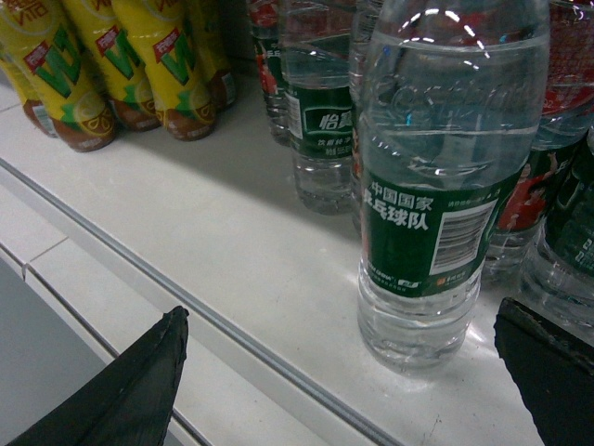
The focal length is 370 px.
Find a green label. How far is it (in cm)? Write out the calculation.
Location: (320, 113)
Opposite edges: (319, 90), (319, 158)
Span in pixels = 158 - 90 = 68 px
Physical span: about 5.0 cm
Distance = focal length * physical span / span in pixels = 370 * 5.0 / 68 = 27.2 cm
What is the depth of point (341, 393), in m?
0.209
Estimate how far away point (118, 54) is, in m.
0.399
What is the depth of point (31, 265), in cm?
35.2
